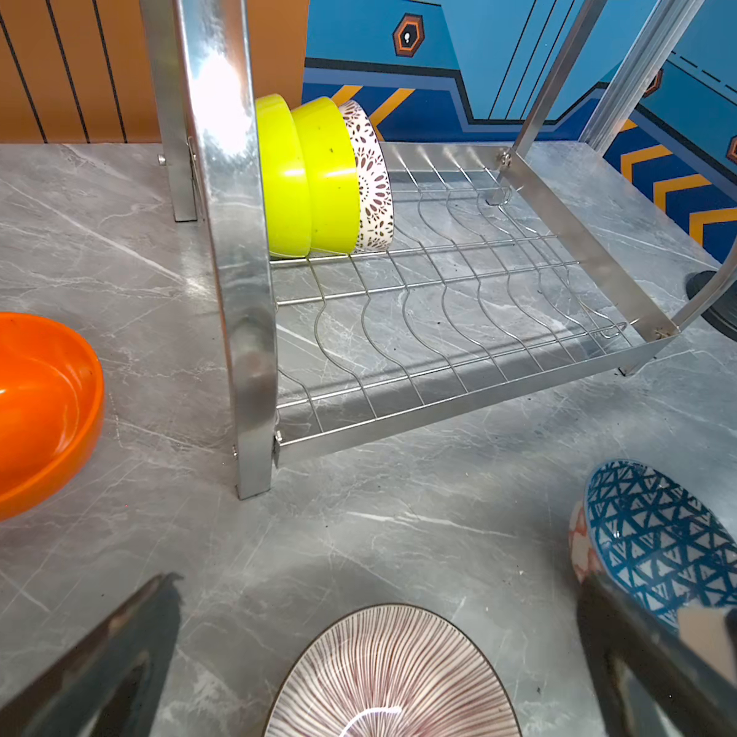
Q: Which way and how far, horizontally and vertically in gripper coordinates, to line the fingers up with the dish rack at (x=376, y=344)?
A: 5 mm to the left / 63 mm down
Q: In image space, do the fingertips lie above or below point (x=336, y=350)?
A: Below
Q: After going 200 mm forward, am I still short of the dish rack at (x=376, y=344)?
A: Yes
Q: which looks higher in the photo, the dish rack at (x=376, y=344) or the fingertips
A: The dish rack at (x=376, y=344)
